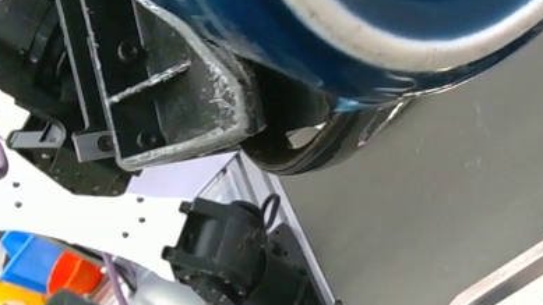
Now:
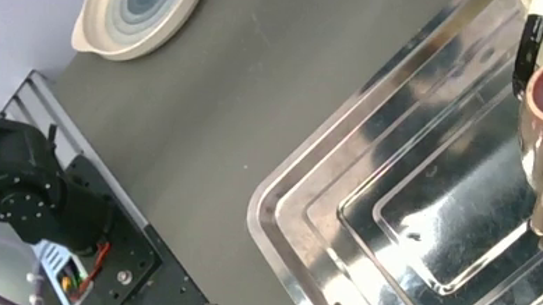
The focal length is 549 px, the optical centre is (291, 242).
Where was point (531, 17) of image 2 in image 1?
out of view
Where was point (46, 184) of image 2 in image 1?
[250, 258]
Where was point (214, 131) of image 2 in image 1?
[418, 224]
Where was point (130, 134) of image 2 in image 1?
[334, 210]
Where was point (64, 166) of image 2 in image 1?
[269, 231]
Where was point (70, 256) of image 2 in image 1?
out of view
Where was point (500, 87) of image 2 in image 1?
out of view
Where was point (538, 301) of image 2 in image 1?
out of view
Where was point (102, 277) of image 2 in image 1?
out of view
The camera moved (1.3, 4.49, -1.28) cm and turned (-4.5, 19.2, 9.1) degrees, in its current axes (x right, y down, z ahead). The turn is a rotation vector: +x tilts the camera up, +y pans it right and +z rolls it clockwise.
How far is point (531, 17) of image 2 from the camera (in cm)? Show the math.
Same point in image 1: out of view, so can't triangulate
Estimated depth ≈ 31.3 cm
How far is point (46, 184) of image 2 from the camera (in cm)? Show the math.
Same point in image 1: (250, 258)
Lens distortion: small
With the camera's turn undone = (250, 258) rotated by (4.5, -19.2, -9.1) degrees = (53, 237)
Disparity in y = 237 - 184 = 53 px
Pixels from centre = 237 - 242 = -5 px
Depth = (focal length · move down - pixels from centre · move ahead) / disparity = (549 · 4.49 - (-5) · (-1.28)) / 53 = (2465.01 - 6.4) / 53 = 2458.61 / 53 = 46.4 cm
